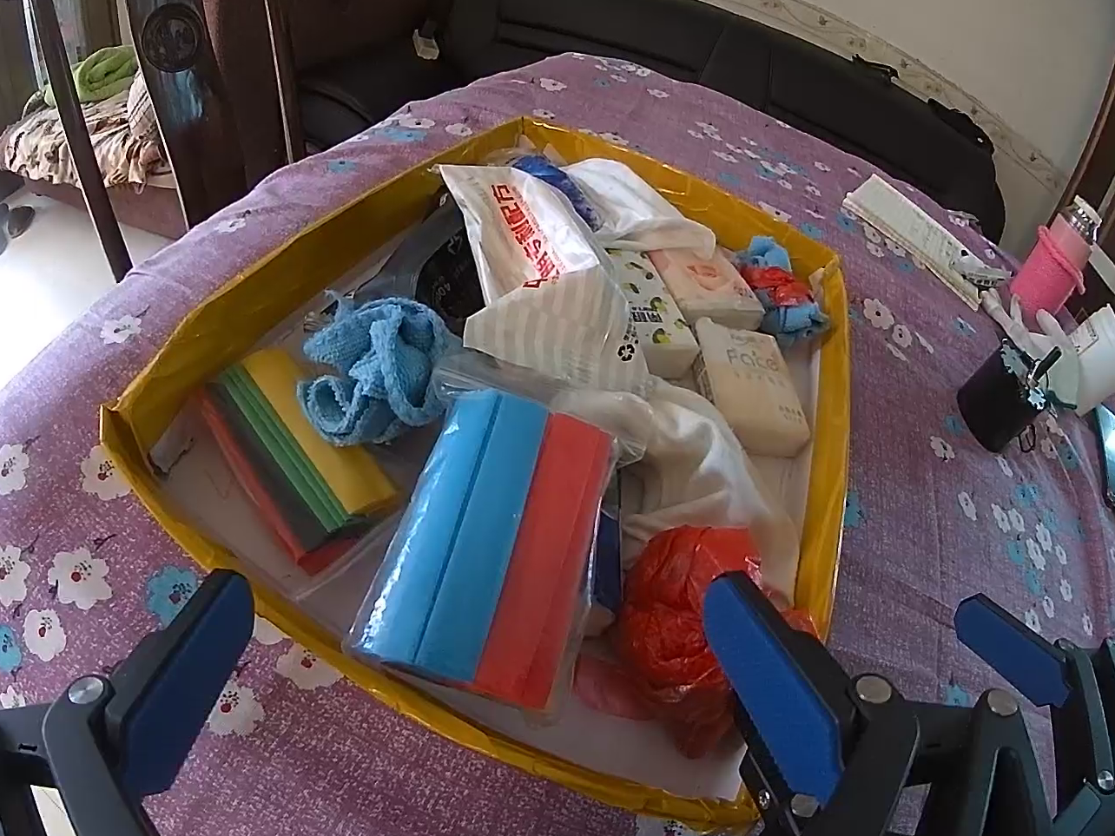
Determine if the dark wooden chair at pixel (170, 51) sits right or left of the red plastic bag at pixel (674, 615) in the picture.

left

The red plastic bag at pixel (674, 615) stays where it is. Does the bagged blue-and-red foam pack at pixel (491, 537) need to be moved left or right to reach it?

right

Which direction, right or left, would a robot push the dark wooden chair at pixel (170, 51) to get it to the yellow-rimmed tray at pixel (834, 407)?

right

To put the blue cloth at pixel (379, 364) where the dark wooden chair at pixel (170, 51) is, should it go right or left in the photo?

left

